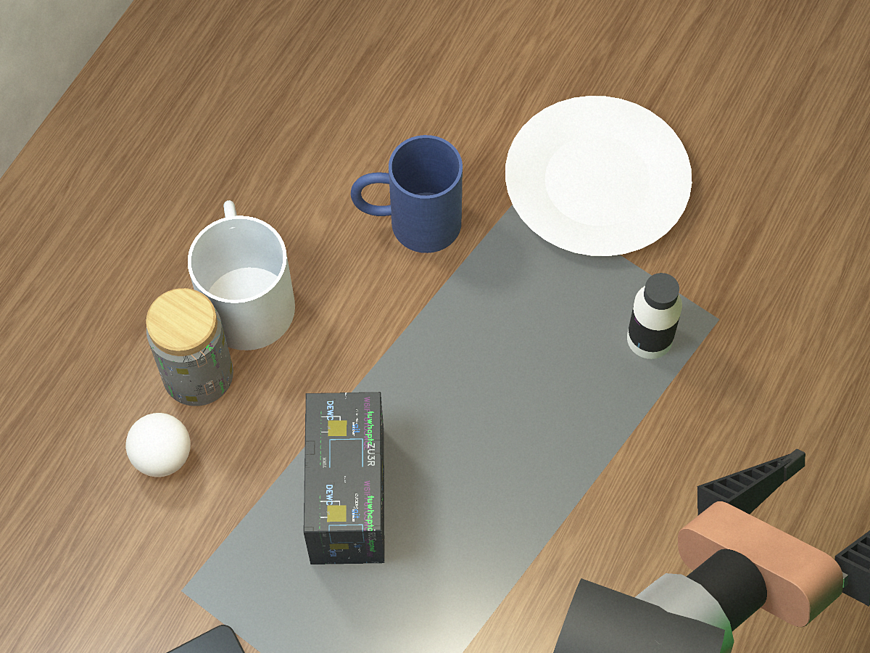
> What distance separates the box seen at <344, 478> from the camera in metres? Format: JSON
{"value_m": 1.45}
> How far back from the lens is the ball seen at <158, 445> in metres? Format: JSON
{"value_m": 1.50}
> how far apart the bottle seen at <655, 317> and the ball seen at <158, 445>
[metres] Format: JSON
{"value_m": 0.45}
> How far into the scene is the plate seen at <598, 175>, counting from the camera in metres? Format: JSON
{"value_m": 1.68}
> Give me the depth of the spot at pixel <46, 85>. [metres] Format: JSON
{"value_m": 1.68}
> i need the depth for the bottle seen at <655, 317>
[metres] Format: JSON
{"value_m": 1.52}
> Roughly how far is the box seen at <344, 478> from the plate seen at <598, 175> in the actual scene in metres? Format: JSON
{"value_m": 0.43}
